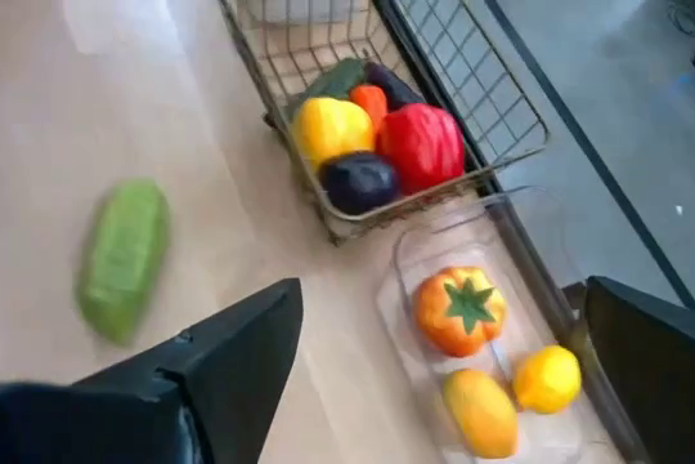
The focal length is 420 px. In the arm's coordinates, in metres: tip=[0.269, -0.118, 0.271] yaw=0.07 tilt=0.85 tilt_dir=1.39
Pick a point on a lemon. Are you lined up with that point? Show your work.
Lemon: pixel (547, 380)
Spot straight below the gripper: (321, 396)
Gap right in the image ≈ 0.189 m
Gap up in the image ≈ 0.015 m
Image right, in the arm's axes = (cos(yaw), sin(yaw)) = (cos(0.07), sin(0.07)) = (0.998, 0.070)
Image up, in the arm's axes = (-sin(yaw), cos(yaw)) = (-0.070, 0.998)
Move = gap right × image right + gap up × image up = 0.189 × (0.998, 0.070) + 0.015 × (-0.070, 0.998) = (0.188, 0.028) m
Goal = tip + move = (0.269, -0.118) + (0.188, 0.028) = (0.457, -0.090) m
Distance to move = √(0.188² + 0.028²) = 0.190 m
Lined up (within 0.02 m)? 0.190 ≥ 0.02, so no
